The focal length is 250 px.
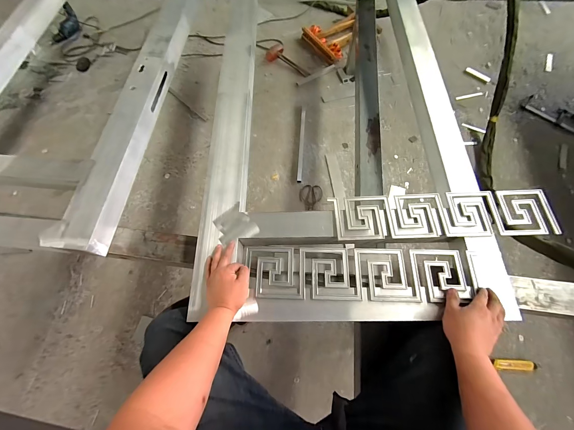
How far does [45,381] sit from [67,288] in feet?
1.122

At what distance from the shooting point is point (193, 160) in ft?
4.391

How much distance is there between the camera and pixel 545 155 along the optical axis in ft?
4.133

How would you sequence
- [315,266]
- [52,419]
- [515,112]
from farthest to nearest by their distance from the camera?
[515,112] > [52,419] > [315,266]

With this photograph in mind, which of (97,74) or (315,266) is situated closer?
(315,266)

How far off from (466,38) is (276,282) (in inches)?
79.77

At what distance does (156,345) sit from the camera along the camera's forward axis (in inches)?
20.44

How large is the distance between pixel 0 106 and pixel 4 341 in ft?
4.569

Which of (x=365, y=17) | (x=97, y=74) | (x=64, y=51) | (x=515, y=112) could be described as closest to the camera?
(x=365, y=17)

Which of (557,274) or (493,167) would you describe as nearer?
(557,274)

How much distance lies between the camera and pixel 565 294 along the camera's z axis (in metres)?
0.615

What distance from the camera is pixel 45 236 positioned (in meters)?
0.639

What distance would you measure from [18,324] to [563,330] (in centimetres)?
216.5

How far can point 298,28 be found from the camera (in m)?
1.711

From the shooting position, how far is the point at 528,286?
24.61 inches

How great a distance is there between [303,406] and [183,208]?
3.144 feet

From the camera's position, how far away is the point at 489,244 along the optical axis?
58.9 cm

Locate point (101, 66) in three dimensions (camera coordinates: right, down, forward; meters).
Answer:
(-1.194, -0.959, 1.621)

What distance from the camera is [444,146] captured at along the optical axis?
27.30 inches

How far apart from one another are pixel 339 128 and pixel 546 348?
4.139 ft

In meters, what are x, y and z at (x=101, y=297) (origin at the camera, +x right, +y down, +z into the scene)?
(-0.776, 0.344, 1.054)

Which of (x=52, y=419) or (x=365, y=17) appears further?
(x=365, y=17)

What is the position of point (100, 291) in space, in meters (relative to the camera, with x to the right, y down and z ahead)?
(-0.790, 0.326, 1.066)
